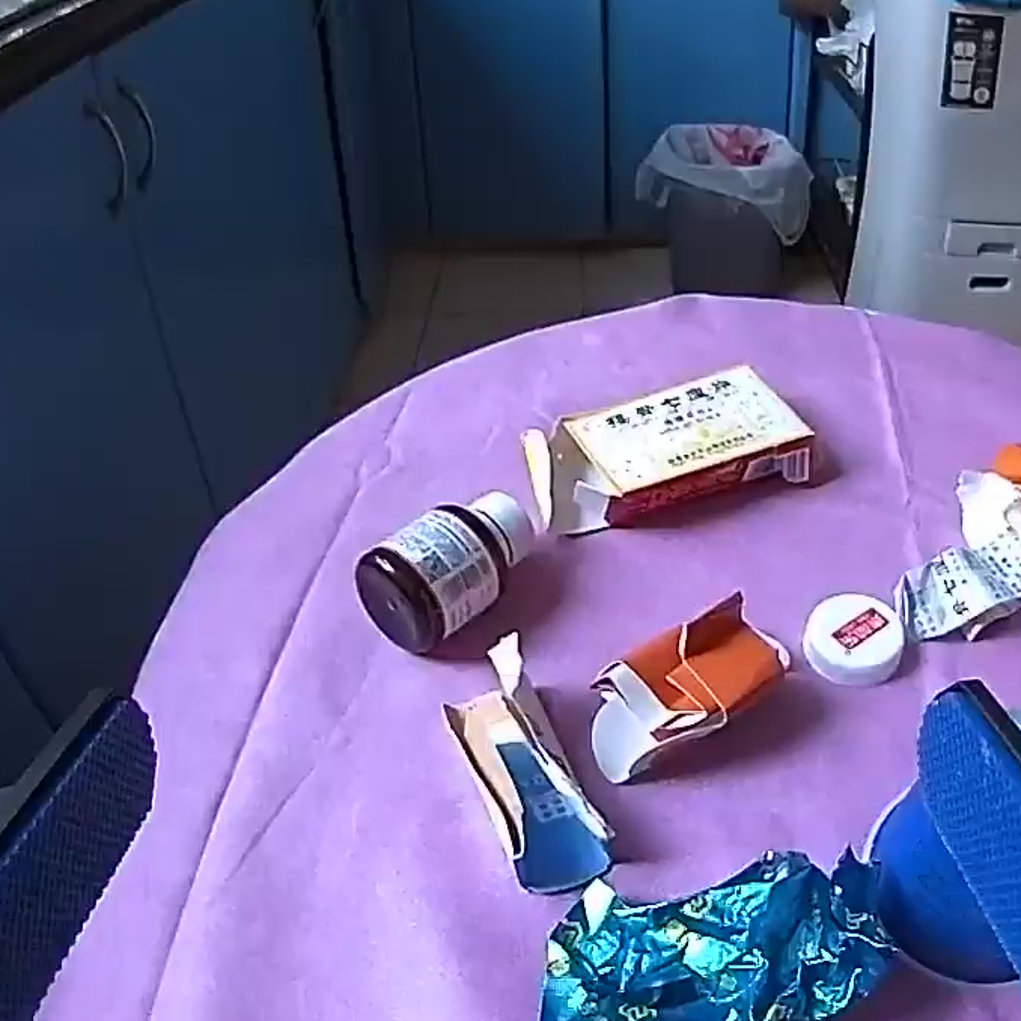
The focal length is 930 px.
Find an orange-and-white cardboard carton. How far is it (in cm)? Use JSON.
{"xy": [633, 460], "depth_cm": 40.2}
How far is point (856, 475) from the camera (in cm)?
42.3
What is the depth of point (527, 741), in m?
0.291
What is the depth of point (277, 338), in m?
1.187
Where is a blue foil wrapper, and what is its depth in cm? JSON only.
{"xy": [684, 982], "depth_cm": 22.3}
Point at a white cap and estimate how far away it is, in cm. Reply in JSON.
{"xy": [851, 636], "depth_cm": 33.5}
